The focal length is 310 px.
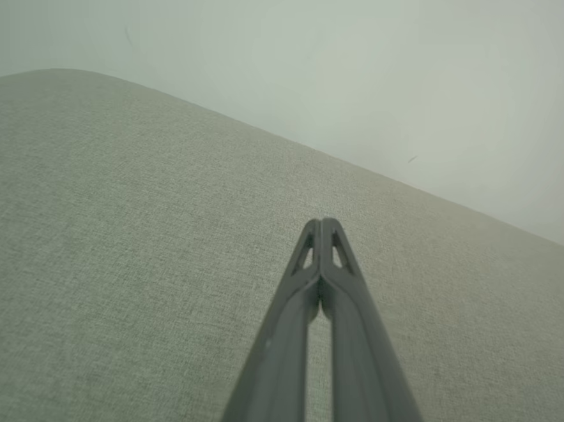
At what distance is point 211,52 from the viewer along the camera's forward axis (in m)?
0.586

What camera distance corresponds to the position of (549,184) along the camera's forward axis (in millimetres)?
619

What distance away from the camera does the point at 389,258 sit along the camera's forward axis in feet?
0.962

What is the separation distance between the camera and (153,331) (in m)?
0.184

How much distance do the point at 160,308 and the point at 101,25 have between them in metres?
0.614

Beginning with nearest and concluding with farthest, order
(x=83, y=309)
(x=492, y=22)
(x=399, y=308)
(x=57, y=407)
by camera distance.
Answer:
1. (x=57, y=407)
2. (x=83, y=309)
3. (x=399, y=308)
4. (x=492, y=22)

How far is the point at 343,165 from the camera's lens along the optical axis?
46.1 centimetres

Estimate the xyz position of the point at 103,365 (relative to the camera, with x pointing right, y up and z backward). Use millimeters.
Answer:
(-92, -81, -164)

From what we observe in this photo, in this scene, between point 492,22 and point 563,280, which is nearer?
point 563,280

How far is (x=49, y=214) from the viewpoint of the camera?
227 millimetres

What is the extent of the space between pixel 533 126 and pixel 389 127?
29.7 centimetres

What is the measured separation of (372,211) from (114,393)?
29.1cm

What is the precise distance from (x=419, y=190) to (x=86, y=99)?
0.473 metres

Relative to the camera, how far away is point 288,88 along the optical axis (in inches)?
23.58

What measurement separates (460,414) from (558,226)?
0.739 metres

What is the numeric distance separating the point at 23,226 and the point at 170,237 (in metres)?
0.091

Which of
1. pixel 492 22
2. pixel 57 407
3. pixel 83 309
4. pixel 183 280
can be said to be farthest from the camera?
pixel 492 22

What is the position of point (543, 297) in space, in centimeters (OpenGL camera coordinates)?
(31.5, -10.5, -32.7)

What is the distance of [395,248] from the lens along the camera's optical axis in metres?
0.309

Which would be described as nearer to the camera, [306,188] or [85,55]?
[306,188]

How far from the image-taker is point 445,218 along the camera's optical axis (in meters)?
0.416

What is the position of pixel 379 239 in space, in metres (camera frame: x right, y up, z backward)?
(0.102, -0.030, -0.314)

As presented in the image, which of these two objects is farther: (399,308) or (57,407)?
(399,308)
